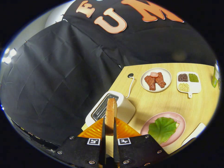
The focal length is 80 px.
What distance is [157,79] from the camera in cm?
41.0

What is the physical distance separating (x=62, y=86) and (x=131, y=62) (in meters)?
0.941

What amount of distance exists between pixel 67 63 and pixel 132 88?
773 mm

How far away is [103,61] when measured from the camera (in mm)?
1007

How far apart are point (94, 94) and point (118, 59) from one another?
0.645m

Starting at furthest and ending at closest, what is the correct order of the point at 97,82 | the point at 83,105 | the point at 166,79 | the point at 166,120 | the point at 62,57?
the point at 97,82 > the point at 83,105 > the point at 62,57 > the point at 166,79 > the point at 166,120

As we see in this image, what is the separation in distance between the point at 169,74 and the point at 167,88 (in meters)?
0.107

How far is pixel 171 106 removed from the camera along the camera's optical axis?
10.57 inches

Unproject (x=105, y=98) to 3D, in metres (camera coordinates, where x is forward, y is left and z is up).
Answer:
(0.352, 0.032, -0.078)

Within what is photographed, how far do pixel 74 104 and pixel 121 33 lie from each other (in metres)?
1.046

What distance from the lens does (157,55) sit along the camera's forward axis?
590 millimetres

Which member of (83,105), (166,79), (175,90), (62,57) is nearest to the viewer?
(175,90)

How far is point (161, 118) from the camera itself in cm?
24.3

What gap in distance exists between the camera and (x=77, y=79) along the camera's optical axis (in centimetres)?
85.7

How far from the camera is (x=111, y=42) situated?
84.1 centimetres

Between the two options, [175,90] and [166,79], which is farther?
[166,79]

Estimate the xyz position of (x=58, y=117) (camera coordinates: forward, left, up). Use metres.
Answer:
(0.685, 0.652, -0.464)

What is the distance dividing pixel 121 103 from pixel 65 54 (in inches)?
34.91

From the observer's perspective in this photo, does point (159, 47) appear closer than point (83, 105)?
Yes

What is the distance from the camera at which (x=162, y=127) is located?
203 mm

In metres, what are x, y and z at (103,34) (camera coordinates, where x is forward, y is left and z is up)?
(0.751, 0.097, 0.691)

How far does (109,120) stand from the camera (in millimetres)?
119

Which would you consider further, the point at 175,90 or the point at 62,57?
the point at 62,57
